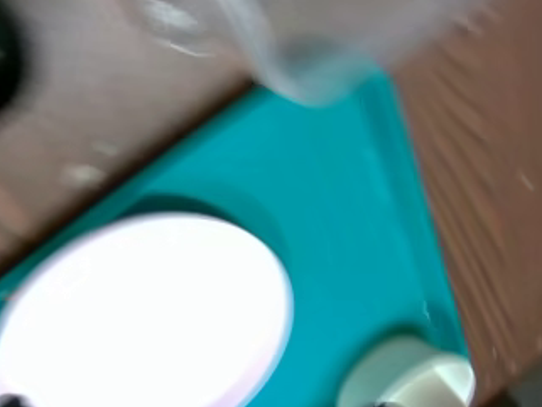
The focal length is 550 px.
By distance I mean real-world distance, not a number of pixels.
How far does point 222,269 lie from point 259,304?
0.042 metres

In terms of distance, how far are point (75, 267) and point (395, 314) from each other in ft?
0.907

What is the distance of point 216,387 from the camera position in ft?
1.244

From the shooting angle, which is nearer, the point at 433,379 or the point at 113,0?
the point at 113,0

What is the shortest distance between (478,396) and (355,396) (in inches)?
9.00

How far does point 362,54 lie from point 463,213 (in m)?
0.279

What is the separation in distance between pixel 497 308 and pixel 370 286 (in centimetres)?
18.2

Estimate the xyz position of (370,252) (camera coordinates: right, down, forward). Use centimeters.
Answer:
(7.1, 3.6, 40.9)

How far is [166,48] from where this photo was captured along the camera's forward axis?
26.5cm

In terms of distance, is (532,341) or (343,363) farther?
(532,341)

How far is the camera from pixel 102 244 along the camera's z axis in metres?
0.286

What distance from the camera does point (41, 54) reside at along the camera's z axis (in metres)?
0.236

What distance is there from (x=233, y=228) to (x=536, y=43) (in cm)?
24.8

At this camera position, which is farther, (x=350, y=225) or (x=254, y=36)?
(x=350, y=225)

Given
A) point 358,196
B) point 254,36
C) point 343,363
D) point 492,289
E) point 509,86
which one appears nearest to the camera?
point 254,36

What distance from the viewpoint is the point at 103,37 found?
9.75 inches

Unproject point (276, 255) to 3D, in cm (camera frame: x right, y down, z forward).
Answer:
(0.2, 3.5, 36.4)

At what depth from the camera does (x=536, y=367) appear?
63.7 centimetres

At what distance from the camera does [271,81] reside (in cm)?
18.2

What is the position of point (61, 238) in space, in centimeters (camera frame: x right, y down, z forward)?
(-10.8, 1.8, 27.2)

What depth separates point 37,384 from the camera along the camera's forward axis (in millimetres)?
308

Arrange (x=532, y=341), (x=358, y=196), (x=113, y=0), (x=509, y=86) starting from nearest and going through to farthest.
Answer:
(x=113, y=0), (x=358, y=196), (x=509, y=86), (x=532, y=341)

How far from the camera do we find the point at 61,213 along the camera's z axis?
10.77 inches
